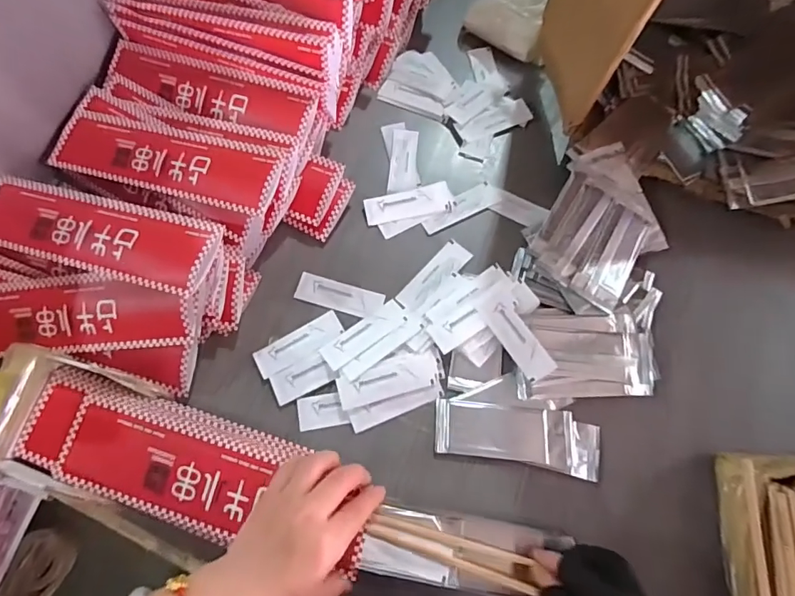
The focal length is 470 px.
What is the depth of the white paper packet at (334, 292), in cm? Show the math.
Edge pixels: (297, 284), (380, 309)
Actual size ≈ 9.0 cm
Size in pixels = √((380 − 297)² + (309 − 284)²) = 87 px
Distance = focal length × actual size / size in pixels = 470 × 9.0 / 87 = 48.6 cm
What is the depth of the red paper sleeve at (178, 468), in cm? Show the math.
Edge pixels: (34, 406), (258, 495)
Actual size ≈ 21.7 cm
Size in pixels = √((258 − 34)² + (495 − 406)²) = 241 px
Distance = focal length × actual size / size in pixels = 470 × 21.7 / 241 = 42.3 cm
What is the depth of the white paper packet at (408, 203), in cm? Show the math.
Edge pixels: (365, 216), (452, 195)
Actual size ≈ 10.0 cm
Size in pixels = √((452 − 365)² + (216 − 195)²) = 89 px
Distance = focal length × actual size / size in pixels = 470 × 10.0 / 89 = 52.8 cm
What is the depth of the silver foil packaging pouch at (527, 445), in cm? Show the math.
Edge pixels: (435, 419), (600, 450)
Actual size ≈ 15.4 cm
Size in pixels = √((600 − 435)² + (450 − 419)²) = 168 px
Distance = focal length × actual size / size in pixels = 470 × 15.4 / 168 = 43.1 cm
